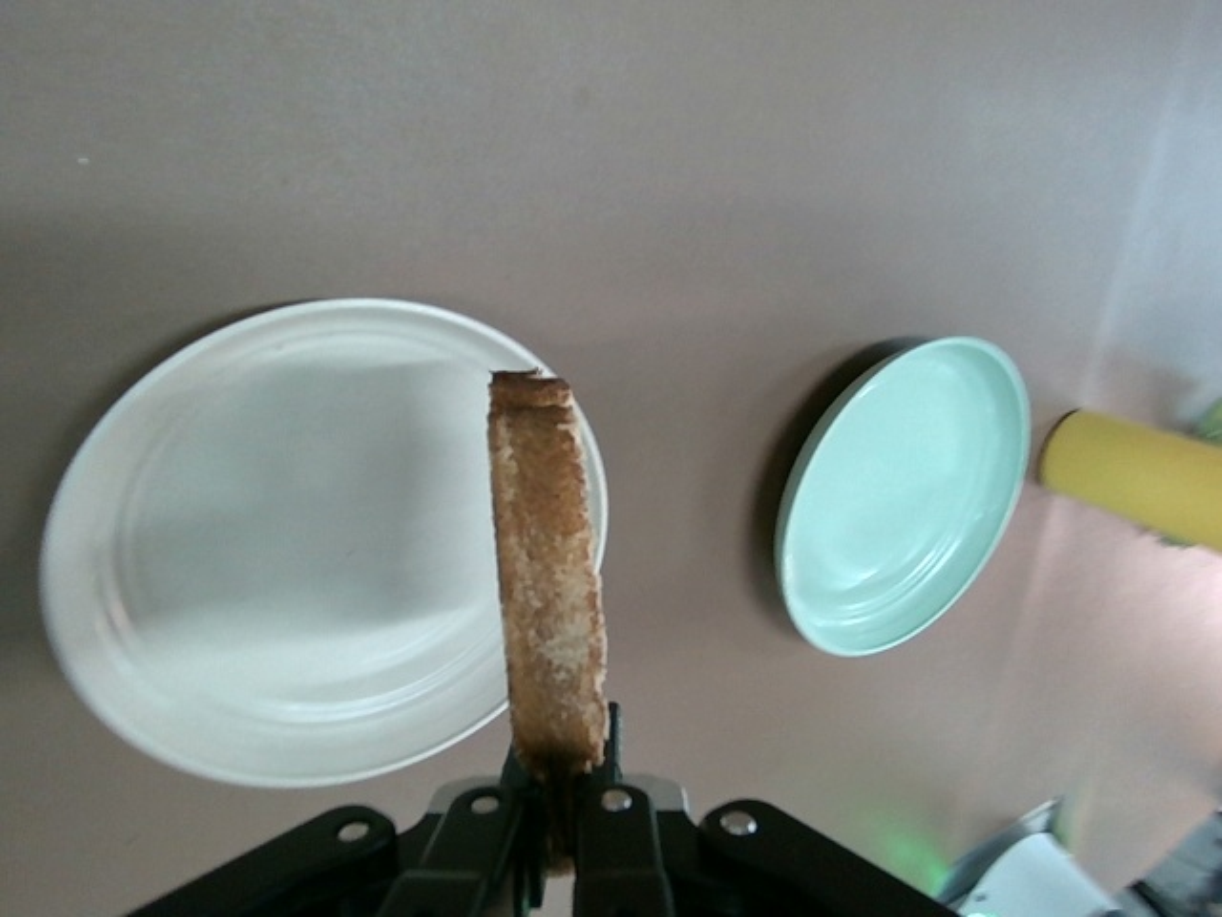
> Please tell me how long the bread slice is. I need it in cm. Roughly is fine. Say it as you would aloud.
seven centimetres
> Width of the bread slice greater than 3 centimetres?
nope
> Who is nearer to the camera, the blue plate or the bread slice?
the bread slice
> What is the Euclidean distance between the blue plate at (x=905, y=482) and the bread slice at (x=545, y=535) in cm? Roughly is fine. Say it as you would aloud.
thirty-nine centimetres
